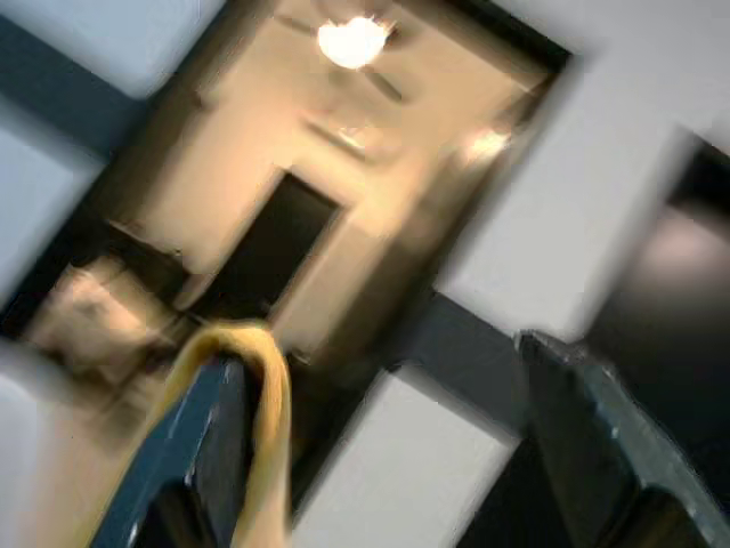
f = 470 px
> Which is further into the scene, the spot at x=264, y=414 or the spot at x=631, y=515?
spot at x=264, y=414
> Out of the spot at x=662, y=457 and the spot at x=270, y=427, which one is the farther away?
spot at x=270, y=427
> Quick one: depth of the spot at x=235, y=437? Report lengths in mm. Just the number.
82
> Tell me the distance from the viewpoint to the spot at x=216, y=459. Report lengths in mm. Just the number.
73
